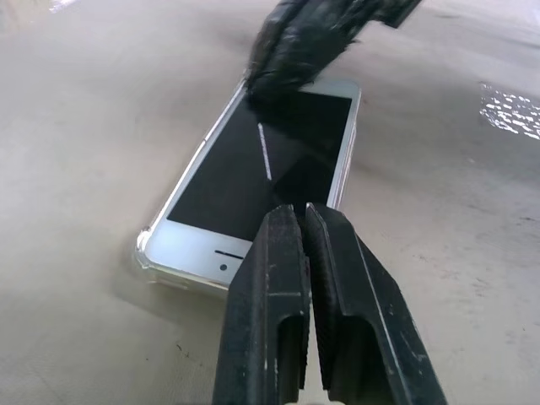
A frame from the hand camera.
Input: Camera distance of the point at (116,376)?
Output: 9.1 centimetres
Input: Camera distance of the point at (49,204)?
Output: 12.1 centimetres
Input: Camera distance of the point at (191,360)?
Output: 9.5 centimetres
Input: Camera distance of the point at (383,215)?
Output: 13.4 centimetres
Input: Camera distance of the point at (248,261)?
Output: 7.0 centimetres
Input: Camera distance of the point at (387,176)?
Output: 14.7 centimetres
Input: How far from the camera would you say the point at (160,301) is?
Output: 10.4 centimetres
